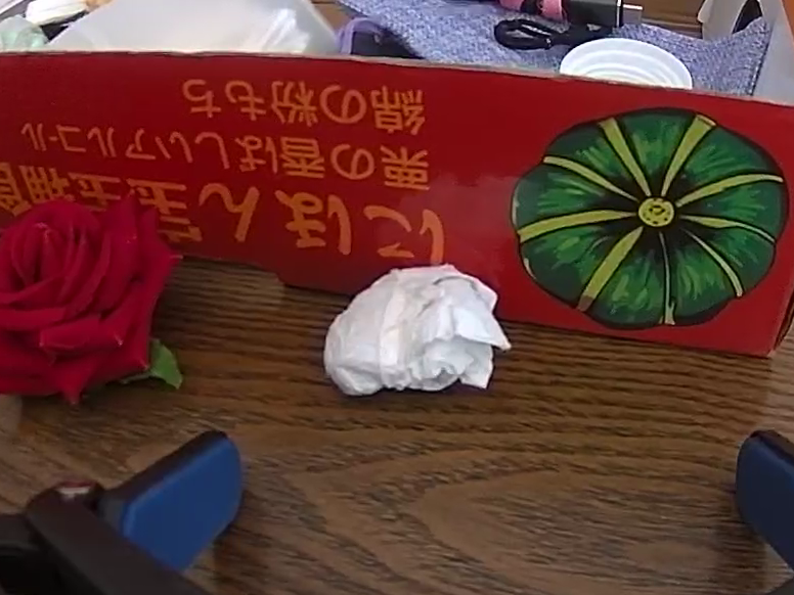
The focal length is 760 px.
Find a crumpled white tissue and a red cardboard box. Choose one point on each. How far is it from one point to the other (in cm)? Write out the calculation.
Crumpled white tissue: at (412, 330), depth ≈ 16.3 cm
Red cardboard box: at (326, 178), depth ≈ 17.4 cm
Difference across the image ≈ 4.0 cm
Depth difference = 17.4 - 16.3 = 1.1 cm
Total distance = √(difference across the image² + depth difference²) = √(4.0² + 1.1²) = 4.1 cm
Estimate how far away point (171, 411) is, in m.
0.17
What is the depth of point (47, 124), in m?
0.18
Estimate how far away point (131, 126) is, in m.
0.17
